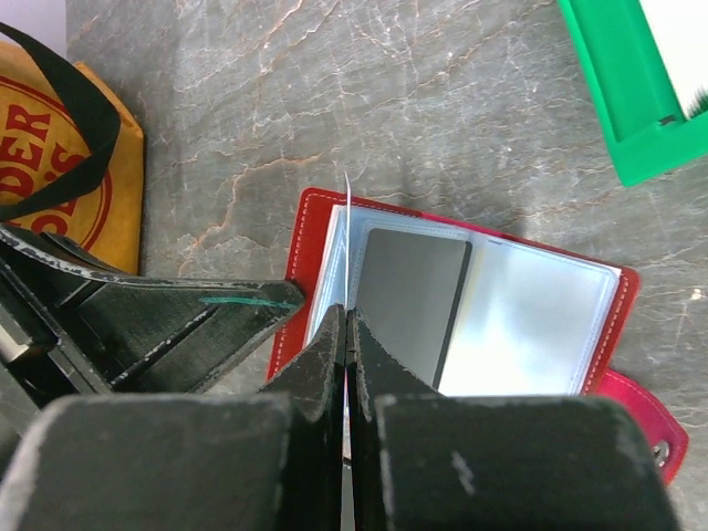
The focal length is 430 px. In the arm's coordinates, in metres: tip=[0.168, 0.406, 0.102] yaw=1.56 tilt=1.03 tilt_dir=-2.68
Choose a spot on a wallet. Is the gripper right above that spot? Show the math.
Wallet: at (488, 312)
Going straight down, the gripper lands at: (450, 298)
Error right in the picture ≈ 0.025 m
Error up in the picture ≈ -0.004 m
Picture right, in the arm's axes = (cos(yaw), sin(yaw)) = (cos(1.56), sin(1.56)) = (0.011, 1.000)
Picture up, in the arm's axes = (-sin(yaw), cos(yaw)) = (-1.000, 0.011)
Move = error right × picture right + error up × picture up = 0.025 × (0.011, 1.000) + (-0.004) × (-1.000, 0.011) = (0.004, 0.025) m
Target = tip + move = (0.168, 0.406) + (0.004, 0.025) = (0.172, 0.431) m
Length of the move = √(0.004² + 0.025²) = 0.025 m
Lined up (within 0.02 m)? 0.025 ≥ 0.02, so no
